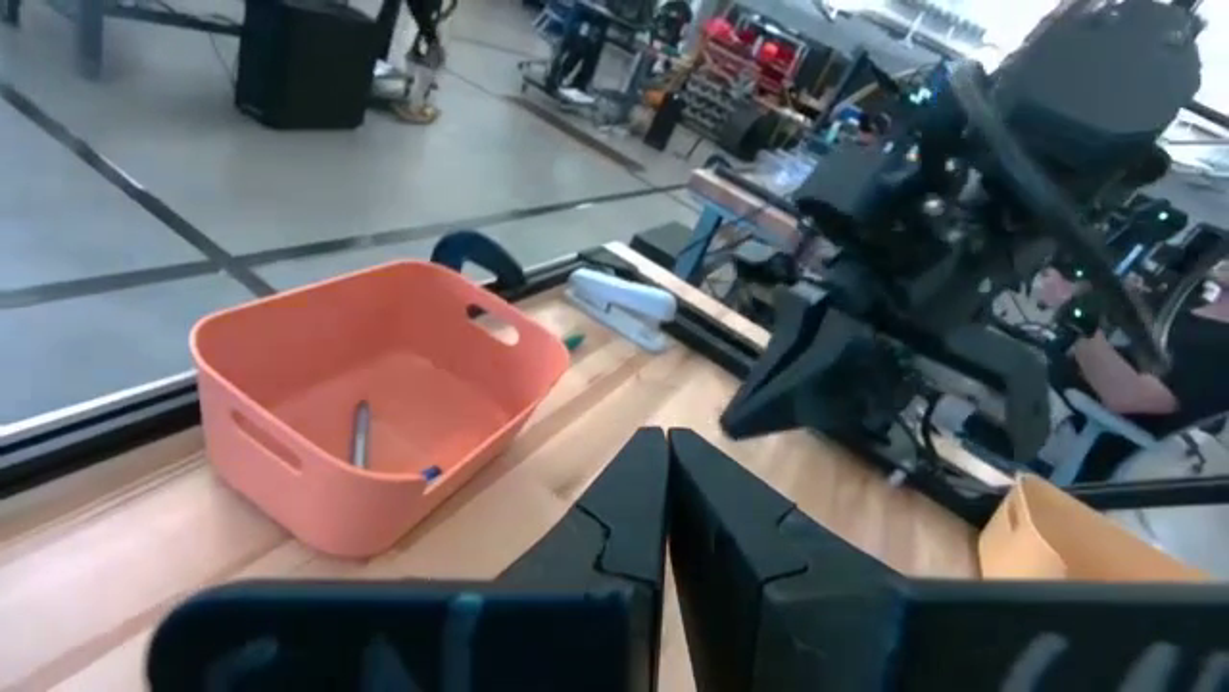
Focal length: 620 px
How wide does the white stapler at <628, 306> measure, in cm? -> 5.4 centimetres
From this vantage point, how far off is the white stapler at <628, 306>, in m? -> 0.669 metres
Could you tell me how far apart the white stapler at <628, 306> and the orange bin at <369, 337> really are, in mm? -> 297 millimetres
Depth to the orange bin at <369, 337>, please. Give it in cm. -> 44.3 centimetres
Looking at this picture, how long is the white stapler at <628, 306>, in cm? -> 11.3 centimetres
